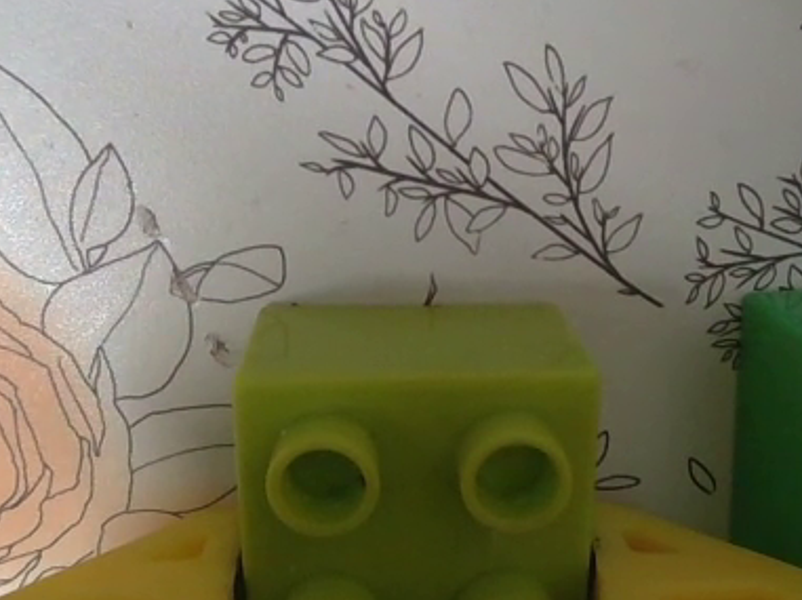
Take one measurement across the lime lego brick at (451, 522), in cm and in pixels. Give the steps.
Real size ≈ 3.2 cm
Edge pixels: (243, 522), (592, 522)
Size in pixels = 592 − 243 = 349 px
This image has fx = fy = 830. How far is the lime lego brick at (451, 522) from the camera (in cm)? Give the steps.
Depth = focal length × real size ÷ size in pixels = 830 × 3.2 ÷ 349 = 7.6 cm
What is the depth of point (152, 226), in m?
0.085
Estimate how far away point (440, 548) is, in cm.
7.4
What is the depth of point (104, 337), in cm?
8.8
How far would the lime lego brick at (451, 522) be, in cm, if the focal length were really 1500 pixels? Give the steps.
Depth = focal length × real size ÷ size in pixels = 1500 × 3.2 ÷ 349 = 13.8 cm
